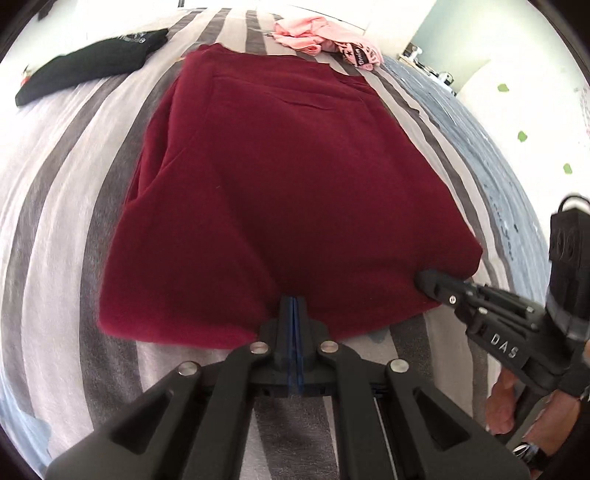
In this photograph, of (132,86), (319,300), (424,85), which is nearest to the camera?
(319,300)

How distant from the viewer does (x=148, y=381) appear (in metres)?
0.08

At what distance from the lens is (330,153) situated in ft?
0.57

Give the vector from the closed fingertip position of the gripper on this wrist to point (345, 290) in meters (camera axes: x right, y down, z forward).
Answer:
(0.034, -0.003, 0.001)

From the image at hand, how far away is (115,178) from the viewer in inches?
4.84

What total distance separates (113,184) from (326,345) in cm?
16.6

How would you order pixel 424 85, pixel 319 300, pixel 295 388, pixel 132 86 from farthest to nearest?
pixel 424 85
pixel 132 86
pixel 319 300
pixel 295 388

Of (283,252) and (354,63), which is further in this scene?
(354,63)

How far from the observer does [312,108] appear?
20.1 centimetres

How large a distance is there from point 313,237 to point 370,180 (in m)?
0.08

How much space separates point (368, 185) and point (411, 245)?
0.198 ft

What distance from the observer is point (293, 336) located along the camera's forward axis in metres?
0.09

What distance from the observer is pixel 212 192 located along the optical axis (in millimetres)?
119

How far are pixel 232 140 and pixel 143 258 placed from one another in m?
0.10

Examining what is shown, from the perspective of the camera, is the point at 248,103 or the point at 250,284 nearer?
the point at 250,284

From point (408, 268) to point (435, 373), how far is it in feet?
0.31

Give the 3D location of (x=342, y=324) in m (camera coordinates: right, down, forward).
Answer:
(0.031, 0.051, 0.123)

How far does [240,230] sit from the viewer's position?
0.396 ft

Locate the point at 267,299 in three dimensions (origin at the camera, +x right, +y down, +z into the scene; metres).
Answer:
(-0.012, 0.032, 0.114)

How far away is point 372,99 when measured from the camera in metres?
0.25

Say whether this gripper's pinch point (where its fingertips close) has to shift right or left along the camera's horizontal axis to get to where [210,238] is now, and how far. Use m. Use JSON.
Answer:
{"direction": "left", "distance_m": 0.040}

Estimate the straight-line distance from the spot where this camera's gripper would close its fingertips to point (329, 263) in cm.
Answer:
3.1

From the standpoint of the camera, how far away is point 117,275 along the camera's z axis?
3.21 inches

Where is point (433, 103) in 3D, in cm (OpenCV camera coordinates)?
(44.9, -41.6, 50.1)

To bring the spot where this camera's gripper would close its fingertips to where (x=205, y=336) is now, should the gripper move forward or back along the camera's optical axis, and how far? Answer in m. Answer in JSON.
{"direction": "back", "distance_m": 0.034}

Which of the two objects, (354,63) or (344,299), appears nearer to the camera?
(344,299)

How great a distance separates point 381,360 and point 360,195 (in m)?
0.12
